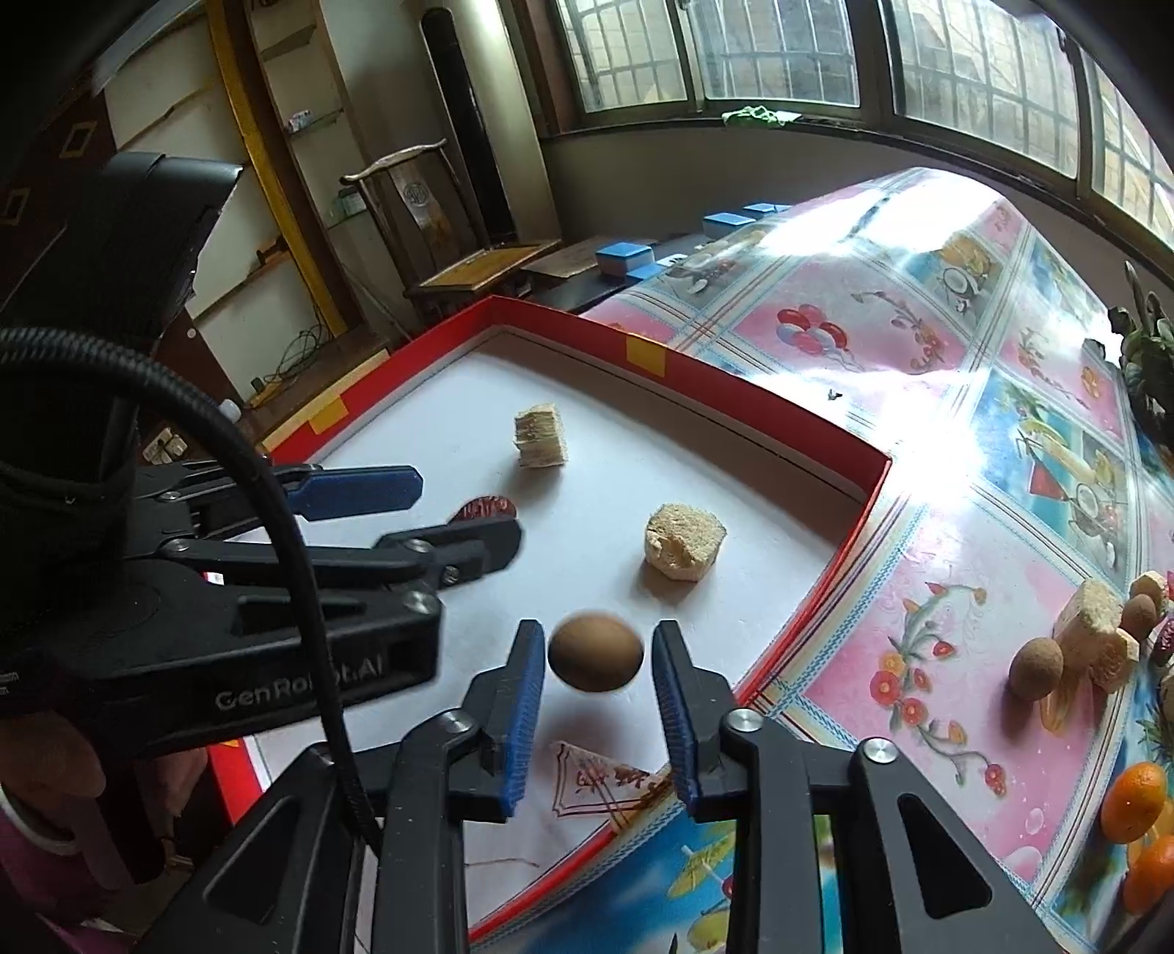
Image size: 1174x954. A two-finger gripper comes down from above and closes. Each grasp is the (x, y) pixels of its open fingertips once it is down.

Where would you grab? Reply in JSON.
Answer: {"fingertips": [[618, 547], [754, 553]]}

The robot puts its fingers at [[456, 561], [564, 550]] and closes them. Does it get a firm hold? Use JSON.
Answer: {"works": false, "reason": "misses"}

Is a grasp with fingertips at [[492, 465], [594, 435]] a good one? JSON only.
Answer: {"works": true}

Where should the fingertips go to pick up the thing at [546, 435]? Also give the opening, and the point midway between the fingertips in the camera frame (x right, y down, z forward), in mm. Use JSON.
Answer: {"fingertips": [[497, 465], [588, 437]], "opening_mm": 42, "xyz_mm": [-21, -31, 197]}

